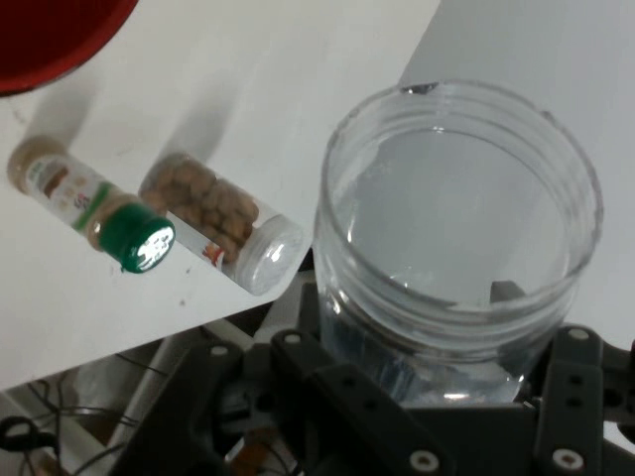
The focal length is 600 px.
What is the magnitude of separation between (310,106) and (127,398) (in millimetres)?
1239

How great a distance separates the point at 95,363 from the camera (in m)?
1.569

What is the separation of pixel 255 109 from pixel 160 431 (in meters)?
0.470

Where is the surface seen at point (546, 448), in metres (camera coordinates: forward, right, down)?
(0.098, 0.037, 0.034)

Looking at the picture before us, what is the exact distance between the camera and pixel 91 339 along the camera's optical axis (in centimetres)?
53.2

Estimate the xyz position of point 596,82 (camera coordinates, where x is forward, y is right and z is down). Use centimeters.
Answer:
(89.0, 40.9, -22.7)

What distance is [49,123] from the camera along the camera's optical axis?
0.366 m

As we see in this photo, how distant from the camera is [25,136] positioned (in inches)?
14.04

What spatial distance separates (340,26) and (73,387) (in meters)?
1.334

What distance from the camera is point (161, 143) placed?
0.465m

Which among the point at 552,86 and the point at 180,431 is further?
the point at 552,86

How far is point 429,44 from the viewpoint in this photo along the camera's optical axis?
0.996m

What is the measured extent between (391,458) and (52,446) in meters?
0.749

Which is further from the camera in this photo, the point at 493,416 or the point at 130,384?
the point at 130,384

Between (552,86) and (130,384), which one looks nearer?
(552,86)

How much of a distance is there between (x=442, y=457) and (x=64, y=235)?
0.395 m

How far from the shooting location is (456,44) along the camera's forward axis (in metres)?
0.979

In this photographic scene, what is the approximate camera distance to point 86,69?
36.8 cm

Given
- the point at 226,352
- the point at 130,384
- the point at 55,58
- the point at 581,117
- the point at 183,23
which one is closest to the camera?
the point at 226,352

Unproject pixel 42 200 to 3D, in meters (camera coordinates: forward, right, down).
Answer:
(0.352, -0.160, -0.021)

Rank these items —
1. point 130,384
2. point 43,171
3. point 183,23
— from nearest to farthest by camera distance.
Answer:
point 43,171 → point 183,23 → point 130,384

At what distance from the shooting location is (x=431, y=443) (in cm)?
9.6

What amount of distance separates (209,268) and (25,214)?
27.2 centimetres
